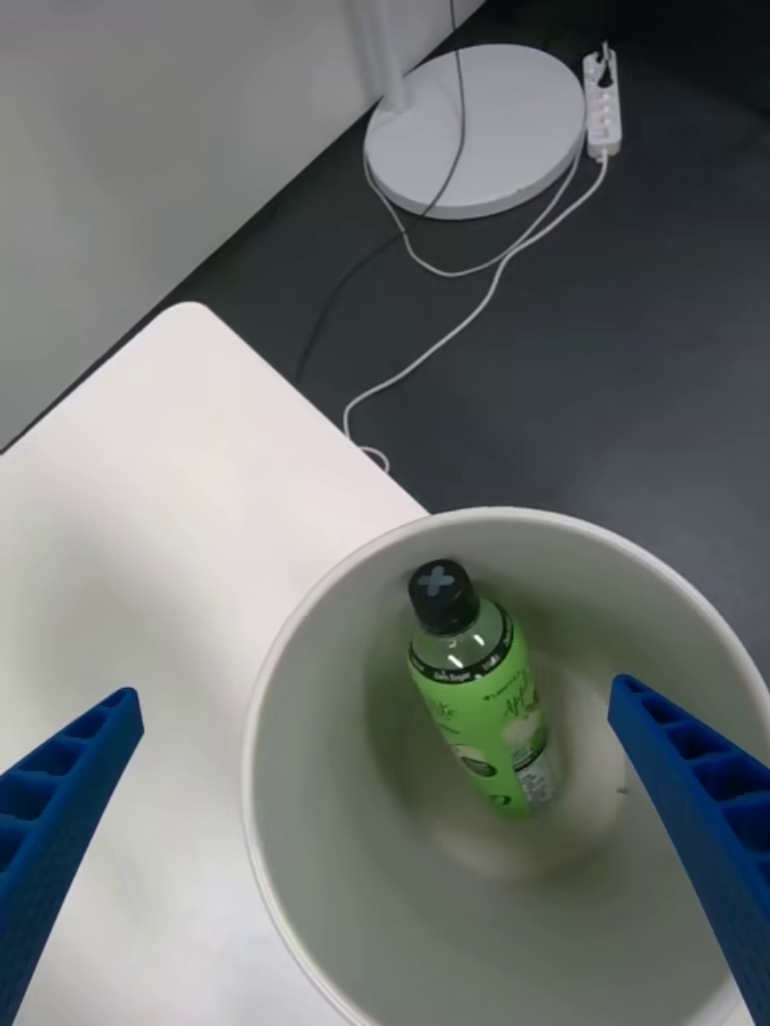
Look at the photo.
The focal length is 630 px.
(1) would the plastic bottle be more than 12 centimetres across
Write 1 for yes and 0 for no.
Solution: 0
